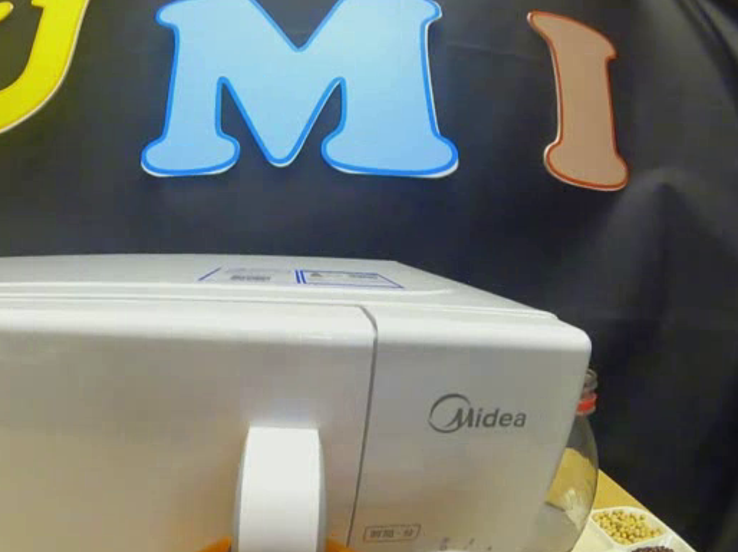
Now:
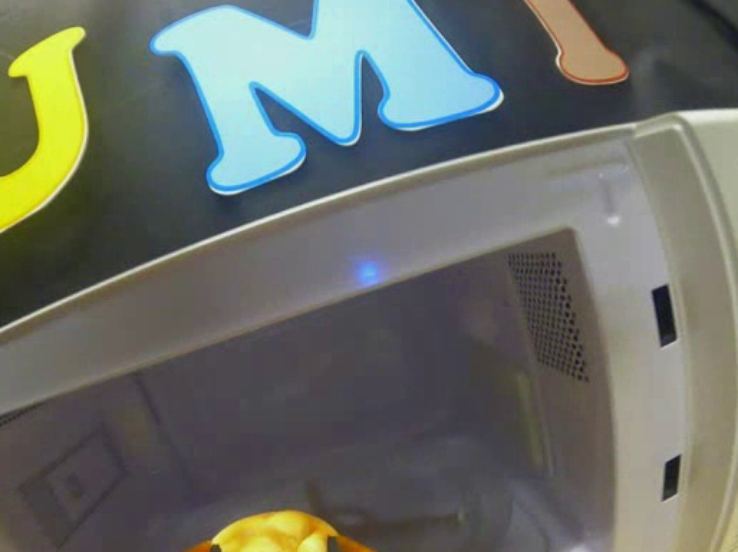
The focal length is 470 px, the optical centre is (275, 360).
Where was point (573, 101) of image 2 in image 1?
[540, 194]
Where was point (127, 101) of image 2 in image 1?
[114, 57]
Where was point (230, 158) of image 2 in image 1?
[169, 142]
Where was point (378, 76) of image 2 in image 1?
[341, 108]
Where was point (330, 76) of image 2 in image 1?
[296, 93]
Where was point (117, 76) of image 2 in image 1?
[118, 31]
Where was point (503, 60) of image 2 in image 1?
[483, 131]
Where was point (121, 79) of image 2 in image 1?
[120, 35]
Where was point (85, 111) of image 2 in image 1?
[71, 57]
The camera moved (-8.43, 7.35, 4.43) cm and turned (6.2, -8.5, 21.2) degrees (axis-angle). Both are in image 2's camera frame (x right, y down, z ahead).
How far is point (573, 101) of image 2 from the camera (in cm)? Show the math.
Match in image 1: (540, 194)
Lens distortion: too large to triangulate
Depth by eye ≈ 38.5 cm
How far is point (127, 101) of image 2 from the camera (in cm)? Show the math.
Match in image 1: (114, 57)
Lens distortion: too large to triangulate
Depth by eye ≈ 46.6 cm
